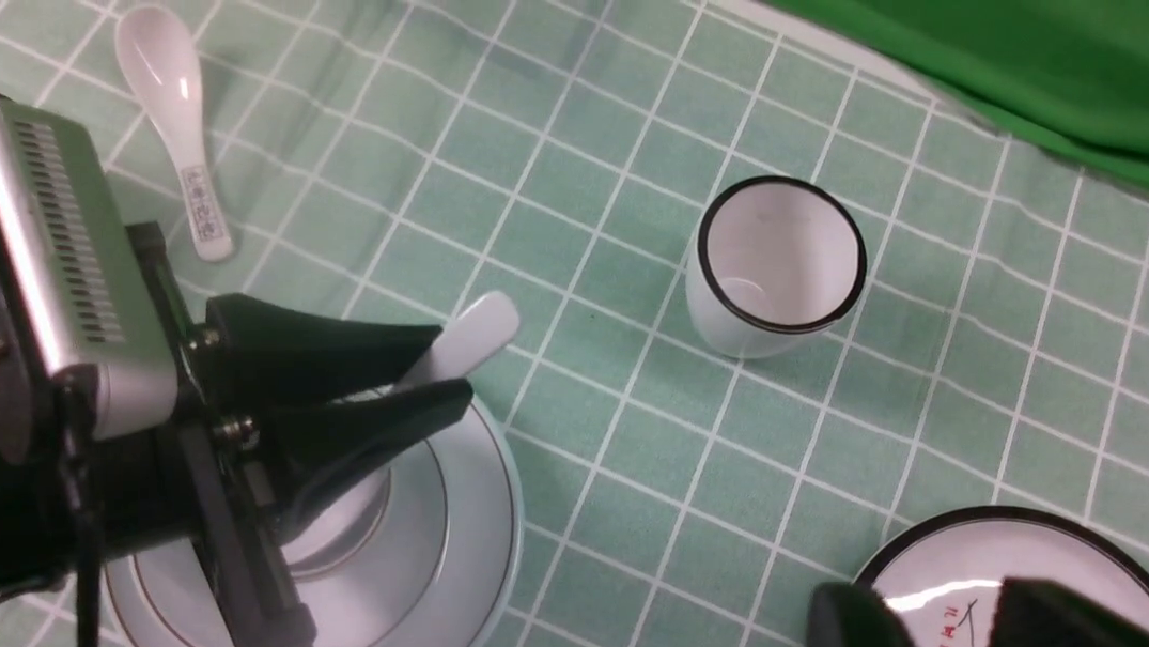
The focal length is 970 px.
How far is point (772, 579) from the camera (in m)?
0.47
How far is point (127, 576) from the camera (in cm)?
41.3
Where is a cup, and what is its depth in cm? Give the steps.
Pixel: (778, 249)
Endpoints: (689, 311), (848, 214)
Size in the image = sqrt((848 - 689)^2 + (311 - 214)^2) = 186 px
Physical size ≈ 8.4 cm
Depth = focal length * physical size / size in the image = 970 * 8.4 / 186 = 43.8 cm
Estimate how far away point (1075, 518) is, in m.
0.50
